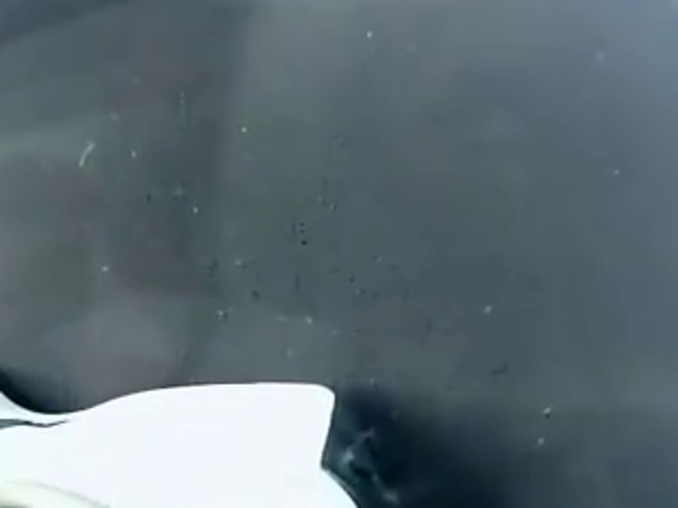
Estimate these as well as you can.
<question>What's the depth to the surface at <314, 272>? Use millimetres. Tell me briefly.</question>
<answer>Close to 157 mm.</answer>
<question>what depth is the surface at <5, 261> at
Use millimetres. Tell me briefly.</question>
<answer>Estimated at 162 mm.</answer>
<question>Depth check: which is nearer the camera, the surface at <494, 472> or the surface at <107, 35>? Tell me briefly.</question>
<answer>I'd say the surface at <494, 472>.</answer>
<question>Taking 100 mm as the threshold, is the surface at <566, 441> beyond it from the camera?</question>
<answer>Yep</answer>
